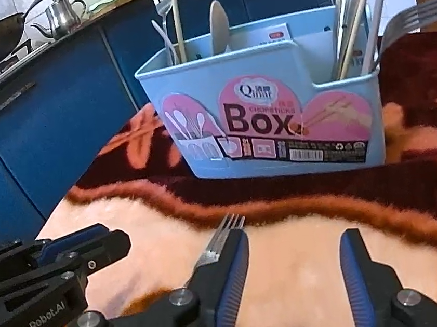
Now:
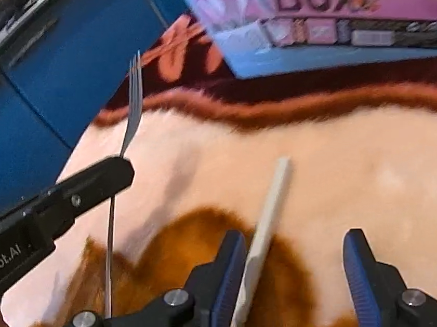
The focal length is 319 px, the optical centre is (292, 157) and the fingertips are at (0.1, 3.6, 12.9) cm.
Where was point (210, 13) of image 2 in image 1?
[175, 123]
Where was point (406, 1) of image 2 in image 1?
[332, 128]
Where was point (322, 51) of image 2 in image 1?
[265, 163]
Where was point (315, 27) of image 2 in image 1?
[259, 145]
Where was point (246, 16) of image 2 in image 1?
[203, 131]
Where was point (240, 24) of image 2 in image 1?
[198, 136]
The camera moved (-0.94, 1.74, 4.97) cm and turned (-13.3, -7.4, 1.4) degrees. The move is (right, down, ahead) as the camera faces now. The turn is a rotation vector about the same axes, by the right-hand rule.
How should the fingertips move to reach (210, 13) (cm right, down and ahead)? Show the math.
Match in image 1: (175, 123)
Lens distortion: too large to triangulate
Depth by eye ≈ 20.8 cm
Right of the camera ≈ -5.9 cm
Down from the camera ≈ -10.3 cm
From the fingertips = (right, down, depth) − fingertips = (-5.9, -10.3, 20.8) − (0.1, 3.6, 12.9) = (-6.0, -13.9, 7.9) cm
Between the fingers? no
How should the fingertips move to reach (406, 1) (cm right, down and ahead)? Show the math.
Match in image 1: (332, 128)
Lens distortion: too large to triangulate
Depth by eye ≈ 16.3 cm
Right of the camera ≈ 6.7 cm
Down from the camera ≈ -9.1 cm
From the fingertips = (right, down, depth) − fingertips = (6.7, -9.1, 16.3) − (0.1, 3.6, 12.9) = (6.6, -12.7, 3.4) cm
Between the fingers? no
